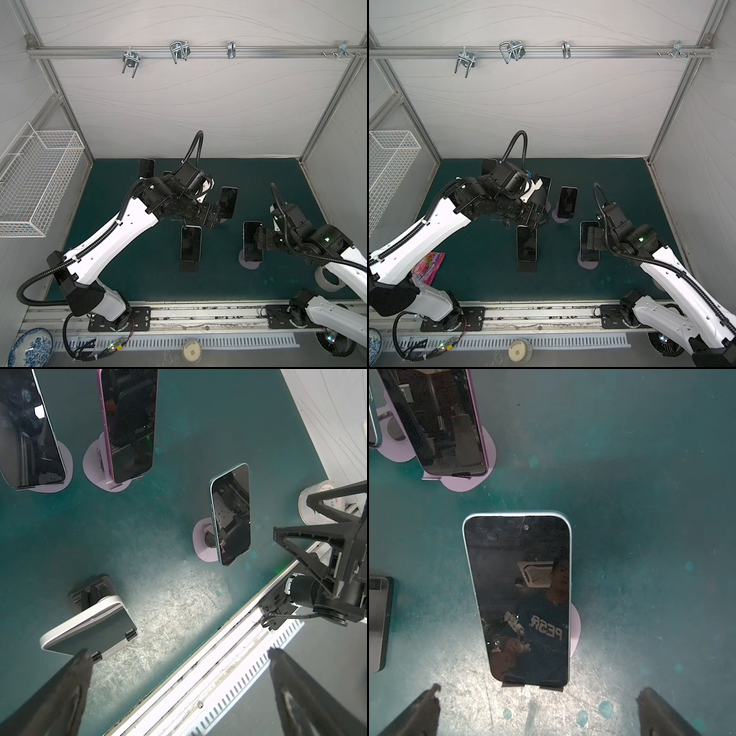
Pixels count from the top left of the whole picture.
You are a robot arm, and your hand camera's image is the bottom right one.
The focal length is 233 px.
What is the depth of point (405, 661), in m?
0.30
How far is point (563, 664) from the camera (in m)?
0.19
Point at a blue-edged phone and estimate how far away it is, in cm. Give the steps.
Position in the image: (518, 599)
Endpoints: (477, 602), (570, 600)
Apparent size = √((570 - 477)² + (602 - 600)²) = 93 px
Physical size ≈ 6.9 cm
Distance = focal length × physical size / apparent size = 233 × 6.9 / 93 = 17.3 cm
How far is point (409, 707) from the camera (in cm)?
7.8
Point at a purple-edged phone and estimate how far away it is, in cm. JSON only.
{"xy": [446, 423], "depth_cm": 20.6}
